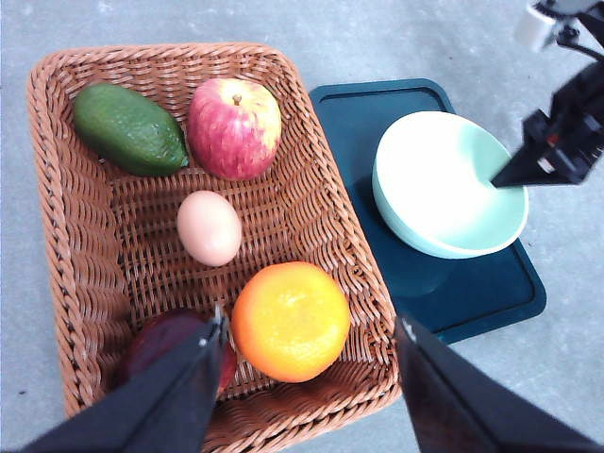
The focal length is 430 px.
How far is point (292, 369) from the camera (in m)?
0.262
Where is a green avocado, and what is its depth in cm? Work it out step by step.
Location: (123, 125)
Edge pixels: (113, 162), (149, 100)
Size in the image = √((149 - 113)² + (162 - 100)²) = 72 px
Actual size ≈ 5.2 cm
Distance from the camera = focal length · actual size / size in the image = 430 · 5.2 / 72 = 31.1 cm
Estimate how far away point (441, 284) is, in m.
0.384
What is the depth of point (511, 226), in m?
0.364
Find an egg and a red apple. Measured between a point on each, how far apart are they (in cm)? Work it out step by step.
Egg: at (209, 224), depth ≈ 29.6 cm
Red apple: at (233, 126), depth ≈ 30.1 cm
Offset in the image plane ≈ 7.0 cm
Depth offset = 30.1 - 29.6 = 0.5 cm
Total distance = √(offset in the image plane² + depth offset²) = √(7.0² + 0.5²) = 7.0 cm
